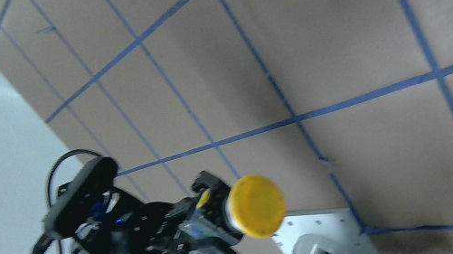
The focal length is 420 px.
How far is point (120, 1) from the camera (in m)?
0.739
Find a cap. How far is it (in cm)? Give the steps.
Pixel: (258, 206)
Endpoints: (257, 174), (257, 238)
Size in the image = 238 - 174 = 64 px
True size: about 5.4 cm
Depth = focal length * true size / size in the image = 420 * 5.4 / 64 = 35.4 cm
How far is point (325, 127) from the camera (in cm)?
64.0
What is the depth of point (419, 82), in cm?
50.2
